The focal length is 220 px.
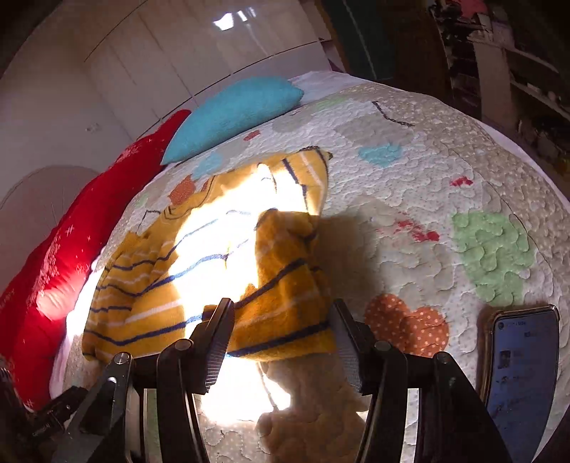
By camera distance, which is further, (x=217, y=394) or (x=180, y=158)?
(x=180, y=158)

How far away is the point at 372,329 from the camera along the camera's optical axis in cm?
12.6

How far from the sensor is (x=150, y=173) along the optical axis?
2.381 ft

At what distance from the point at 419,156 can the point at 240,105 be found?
1.460 ft

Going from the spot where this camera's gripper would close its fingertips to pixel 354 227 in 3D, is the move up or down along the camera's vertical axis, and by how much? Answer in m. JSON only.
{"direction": "up", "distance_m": 0.053}

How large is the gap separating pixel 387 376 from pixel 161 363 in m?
0.078

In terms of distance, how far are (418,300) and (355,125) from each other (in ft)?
0.955

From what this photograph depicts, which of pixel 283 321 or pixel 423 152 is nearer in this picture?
pixel 283 321

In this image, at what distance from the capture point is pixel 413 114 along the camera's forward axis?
0.251m

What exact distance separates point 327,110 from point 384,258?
0.356m

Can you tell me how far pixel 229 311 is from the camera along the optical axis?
109 millimetres

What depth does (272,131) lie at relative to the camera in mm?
411

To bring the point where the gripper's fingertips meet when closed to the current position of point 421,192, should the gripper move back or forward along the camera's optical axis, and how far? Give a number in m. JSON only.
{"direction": "forward", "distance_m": 0.044}

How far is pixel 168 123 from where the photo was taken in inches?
36.63

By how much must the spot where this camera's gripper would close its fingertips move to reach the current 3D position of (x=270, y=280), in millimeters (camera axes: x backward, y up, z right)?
(-12, 14, -8)

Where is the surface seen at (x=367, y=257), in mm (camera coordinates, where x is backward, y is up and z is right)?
(-162, -10, 68)

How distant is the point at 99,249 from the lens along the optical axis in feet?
1.676

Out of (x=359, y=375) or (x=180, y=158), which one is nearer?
(x=359, y=375)

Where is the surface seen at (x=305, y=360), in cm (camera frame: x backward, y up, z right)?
(-13.3, -7.7, 1.6)

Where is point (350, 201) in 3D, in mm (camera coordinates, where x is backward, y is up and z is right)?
(-208, 44, 69)

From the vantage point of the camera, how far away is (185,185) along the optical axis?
455 millimetres

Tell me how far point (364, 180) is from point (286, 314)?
0.551 ft

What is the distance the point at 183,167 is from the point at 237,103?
0.223 meters

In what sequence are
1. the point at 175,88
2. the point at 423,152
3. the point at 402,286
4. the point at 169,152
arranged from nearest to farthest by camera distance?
1. the point at 402,286
2. the point at 423,152
3. the point at 169,152
4. the point at 175,88

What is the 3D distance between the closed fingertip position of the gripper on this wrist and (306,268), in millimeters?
28

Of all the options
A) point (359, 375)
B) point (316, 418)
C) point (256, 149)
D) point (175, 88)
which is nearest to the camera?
point (359, 375)

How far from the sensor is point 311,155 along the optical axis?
24.6cm
